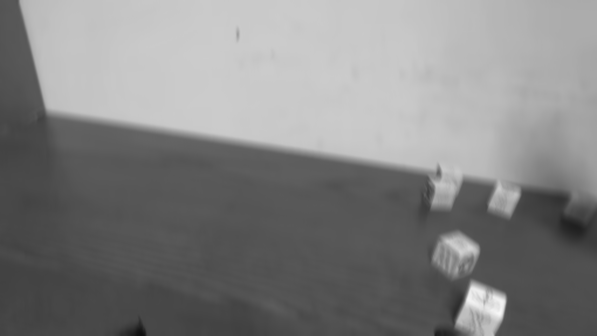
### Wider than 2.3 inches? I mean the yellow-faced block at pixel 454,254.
No

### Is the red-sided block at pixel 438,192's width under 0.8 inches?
No

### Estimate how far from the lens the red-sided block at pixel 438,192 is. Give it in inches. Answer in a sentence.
The camera is 19.1 inches from the red-sided block at pixel 438,192.

